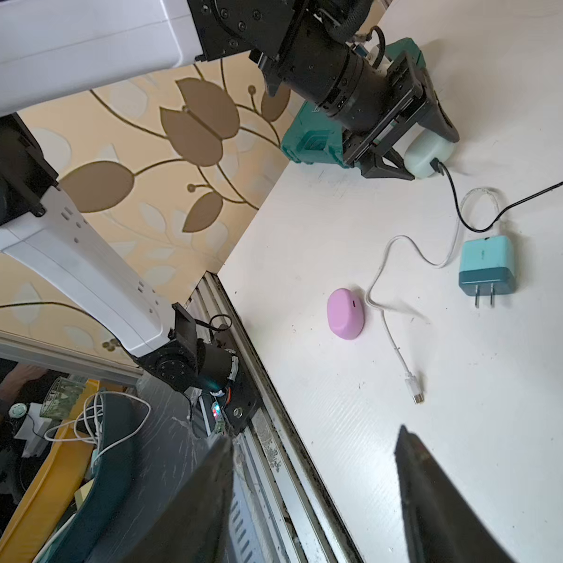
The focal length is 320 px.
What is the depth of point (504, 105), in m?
0.363
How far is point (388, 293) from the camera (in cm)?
36.8
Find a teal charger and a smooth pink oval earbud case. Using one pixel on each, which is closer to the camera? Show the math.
Teal charger: at (489, 256), depth ≈ 27.8 cm
Smooth pink oval earbud case: at (345, 306), depth ≈ 37.3 cm
Compare the depths: 27.8 < 37.3
Closer: teal charger
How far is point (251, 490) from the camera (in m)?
0.386
